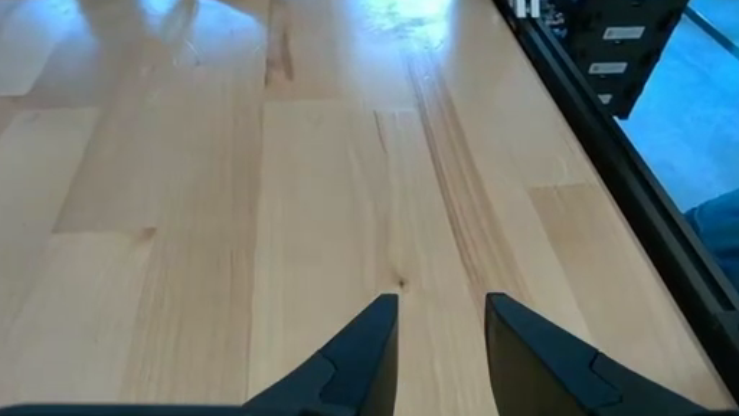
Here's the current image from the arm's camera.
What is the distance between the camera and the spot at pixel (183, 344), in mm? Roughly 185 millimeters from the viewpoint.
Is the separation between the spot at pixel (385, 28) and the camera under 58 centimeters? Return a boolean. True
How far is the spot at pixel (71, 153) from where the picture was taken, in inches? 10.2 inches from the camera.
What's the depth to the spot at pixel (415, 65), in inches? Depth: 12.9 inches.
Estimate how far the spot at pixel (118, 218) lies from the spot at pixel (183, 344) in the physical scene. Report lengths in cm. Estimated: 8.0 centimeters.
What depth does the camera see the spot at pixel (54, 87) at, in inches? It's about 11.8 inches away.
